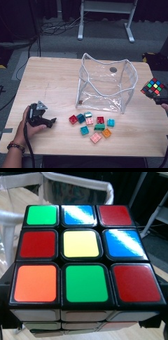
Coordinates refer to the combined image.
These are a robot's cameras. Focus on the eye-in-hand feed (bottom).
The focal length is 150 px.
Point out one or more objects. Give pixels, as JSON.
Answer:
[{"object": "clear bag", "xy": [0, 217]}, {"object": "puzzle cube", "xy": [81, 256]}]

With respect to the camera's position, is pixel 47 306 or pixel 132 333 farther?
pixel 132 333

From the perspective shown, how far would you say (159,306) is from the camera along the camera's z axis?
0.062 m

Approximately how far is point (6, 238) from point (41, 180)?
11.34 inches

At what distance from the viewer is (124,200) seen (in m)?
2.164

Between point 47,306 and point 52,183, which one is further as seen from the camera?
point 52,183

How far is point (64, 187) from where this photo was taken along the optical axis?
26.9 cm

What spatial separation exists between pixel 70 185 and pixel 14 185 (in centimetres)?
15.4

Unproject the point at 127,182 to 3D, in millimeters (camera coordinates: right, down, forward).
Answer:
(531, -919, 2003)

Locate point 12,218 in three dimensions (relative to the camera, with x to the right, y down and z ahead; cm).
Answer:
(-5.6, -2.9, 11.2)

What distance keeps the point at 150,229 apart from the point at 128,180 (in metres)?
0.686

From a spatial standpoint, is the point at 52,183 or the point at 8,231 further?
the point at 52,183

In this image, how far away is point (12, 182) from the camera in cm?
31.6

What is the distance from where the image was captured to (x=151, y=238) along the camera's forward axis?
199.0 cm

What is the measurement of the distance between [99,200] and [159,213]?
180.9 centimetres

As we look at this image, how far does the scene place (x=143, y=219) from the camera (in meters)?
2.124

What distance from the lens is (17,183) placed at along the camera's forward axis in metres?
0.324

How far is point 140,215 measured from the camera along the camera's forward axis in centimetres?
210.8
